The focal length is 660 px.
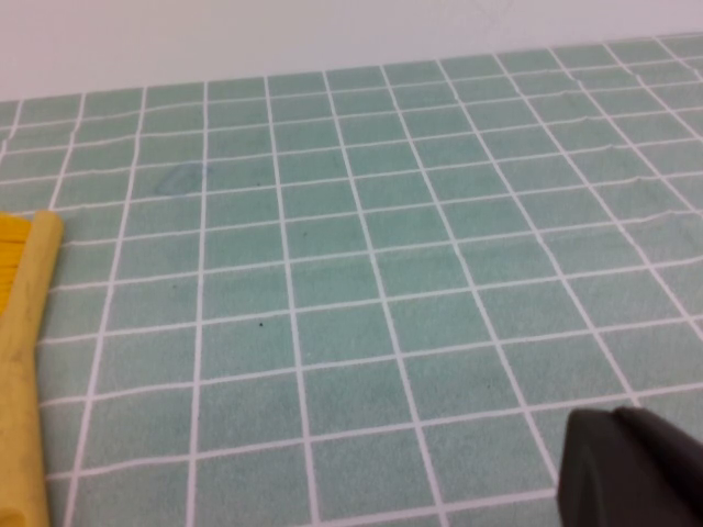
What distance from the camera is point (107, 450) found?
0.924 feet

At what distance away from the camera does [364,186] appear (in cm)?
42.4

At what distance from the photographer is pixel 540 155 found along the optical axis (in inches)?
17.39

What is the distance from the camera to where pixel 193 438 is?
284mm

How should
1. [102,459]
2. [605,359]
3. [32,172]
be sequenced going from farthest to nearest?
[32,172] → [605,359] → [102,459]

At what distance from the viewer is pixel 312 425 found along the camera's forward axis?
0.287 metres

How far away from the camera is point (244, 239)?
1.269 ft

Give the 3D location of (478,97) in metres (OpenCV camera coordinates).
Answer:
(0.101, -0.141, 0.506)

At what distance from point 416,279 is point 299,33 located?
273 millimetres

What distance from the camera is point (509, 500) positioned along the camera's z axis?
25.7 centimetres

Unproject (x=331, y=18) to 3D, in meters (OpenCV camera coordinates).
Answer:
(-0.011, -0.208, 0.525)

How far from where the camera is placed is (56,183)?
439 millimetres

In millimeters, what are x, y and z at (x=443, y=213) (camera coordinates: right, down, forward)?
(59, -41, 398)

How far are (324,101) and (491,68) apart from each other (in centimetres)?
14.2

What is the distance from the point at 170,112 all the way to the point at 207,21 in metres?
0.076

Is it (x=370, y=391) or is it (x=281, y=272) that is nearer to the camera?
(x=370, y=391)

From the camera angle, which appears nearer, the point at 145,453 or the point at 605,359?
the point at 145,453

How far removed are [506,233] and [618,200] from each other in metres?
0.077

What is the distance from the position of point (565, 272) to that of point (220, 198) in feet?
0.700

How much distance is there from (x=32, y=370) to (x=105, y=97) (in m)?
0.294

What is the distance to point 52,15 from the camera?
1.614 ft

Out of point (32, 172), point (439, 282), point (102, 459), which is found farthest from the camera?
point (32, 172)

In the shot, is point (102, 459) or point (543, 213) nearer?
point (102, 459)
